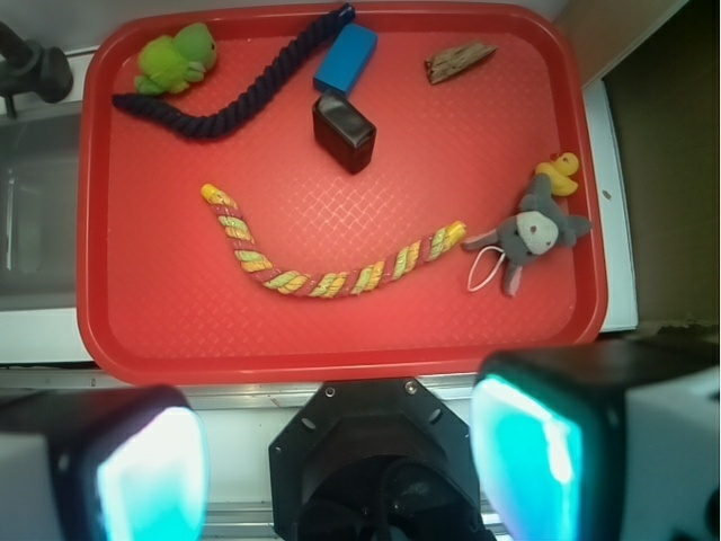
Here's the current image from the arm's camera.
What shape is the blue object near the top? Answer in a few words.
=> A rectangular block
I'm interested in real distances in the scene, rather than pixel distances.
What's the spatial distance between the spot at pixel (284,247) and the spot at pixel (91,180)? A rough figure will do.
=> about 17 cm
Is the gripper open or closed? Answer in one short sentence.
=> The gripper is open.
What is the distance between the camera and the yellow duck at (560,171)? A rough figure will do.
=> about 29 cm
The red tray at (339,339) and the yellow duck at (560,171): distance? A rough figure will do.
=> about 22 cm
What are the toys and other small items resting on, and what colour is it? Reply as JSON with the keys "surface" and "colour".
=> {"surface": "tray", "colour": "red"}
